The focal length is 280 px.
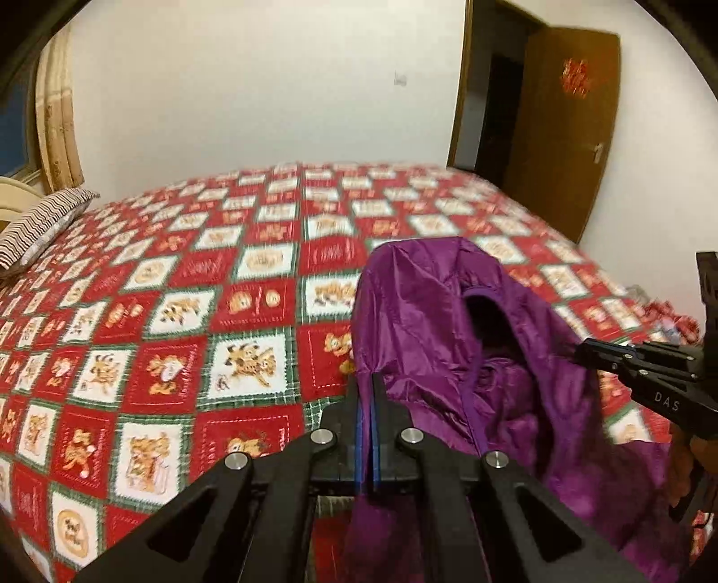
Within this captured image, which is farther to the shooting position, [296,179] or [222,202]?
[296,179]

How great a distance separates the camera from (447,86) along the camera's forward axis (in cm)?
136.5

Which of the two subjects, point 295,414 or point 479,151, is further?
point 479,151

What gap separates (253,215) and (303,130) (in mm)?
1264

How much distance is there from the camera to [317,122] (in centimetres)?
137.3

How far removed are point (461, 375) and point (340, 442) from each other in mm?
126

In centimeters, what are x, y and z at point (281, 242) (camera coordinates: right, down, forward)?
(-12.5, -10.3, 40.7)

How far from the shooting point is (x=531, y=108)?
153.1 centimetres

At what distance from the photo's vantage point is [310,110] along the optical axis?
51.51 inches

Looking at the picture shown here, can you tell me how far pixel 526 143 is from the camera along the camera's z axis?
1742 millimetres

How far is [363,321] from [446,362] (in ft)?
0.23

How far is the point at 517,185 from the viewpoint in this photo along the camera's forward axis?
2020 millimetres

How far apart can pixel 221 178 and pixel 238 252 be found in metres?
0.55

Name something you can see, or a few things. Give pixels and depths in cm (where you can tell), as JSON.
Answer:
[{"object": "brown wooden door", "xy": [570, 135]}, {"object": "shiny purple quilted jacket", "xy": [431, 323], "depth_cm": 18.4}, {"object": "striped pillow", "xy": [41, 229]}]

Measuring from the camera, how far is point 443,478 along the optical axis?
0.195 feet

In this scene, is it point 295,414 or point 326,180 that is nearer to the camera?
point 295,414

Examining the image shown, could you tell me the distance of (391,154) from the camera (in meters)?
1.64

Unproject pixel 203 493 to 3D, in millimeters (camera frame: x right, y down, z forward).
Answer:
(-41, 47, 50)
